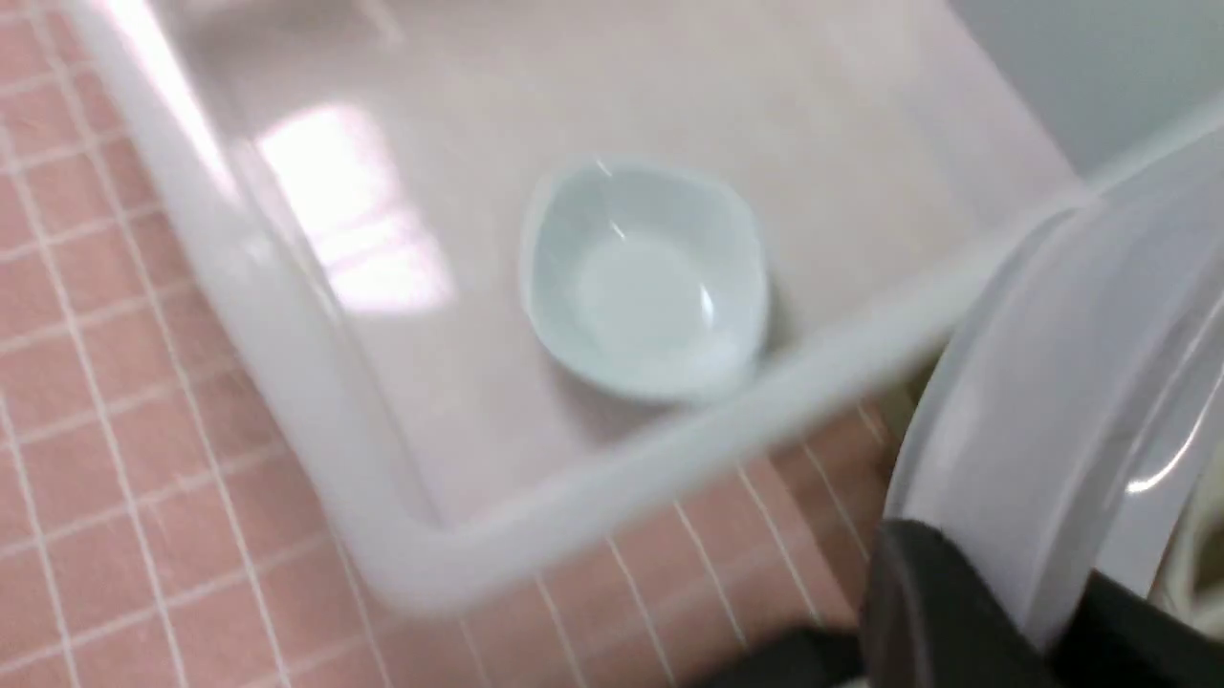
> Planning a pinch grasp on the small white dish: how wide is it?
125 millimetres
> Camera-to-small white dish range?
457 millimetres
